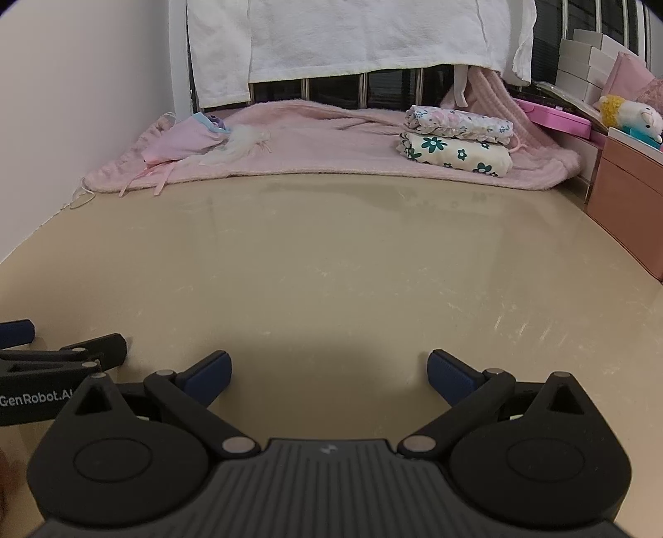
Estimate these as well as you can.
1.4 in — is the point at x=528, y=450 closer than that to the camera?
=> no
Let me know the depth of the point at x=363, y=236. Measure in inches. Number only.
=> 10.2
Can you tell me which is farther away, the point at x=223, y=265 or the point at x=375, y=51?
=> point at x=375, y=51
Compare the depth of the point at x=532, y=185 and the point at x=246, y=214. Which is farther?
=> point at x=532, y=185
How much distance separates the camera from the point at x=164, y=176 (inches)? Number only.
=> 15.2
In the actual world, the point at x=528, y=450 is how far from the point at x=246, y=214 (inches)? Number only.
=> 11.8
